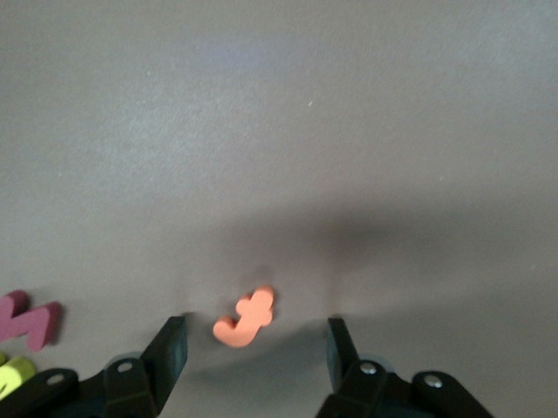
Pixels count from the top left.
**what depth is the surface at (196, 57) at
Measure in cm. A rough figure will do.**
The surface at (196, 57) sits about 15 centimeters away.

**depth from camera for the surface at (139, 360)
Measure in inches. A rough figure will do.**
5 inches from the camera.

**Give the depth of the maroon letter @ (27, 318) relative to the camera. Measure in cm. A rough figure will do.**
Close to 15 centimeters.

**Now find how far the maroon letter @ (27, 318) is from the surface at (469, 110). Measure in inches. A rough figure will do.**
Somewhere around 9 inches.

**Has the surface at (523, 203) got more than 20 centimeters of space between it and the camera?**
No.

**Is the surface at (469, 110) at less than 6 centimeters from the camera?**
No.

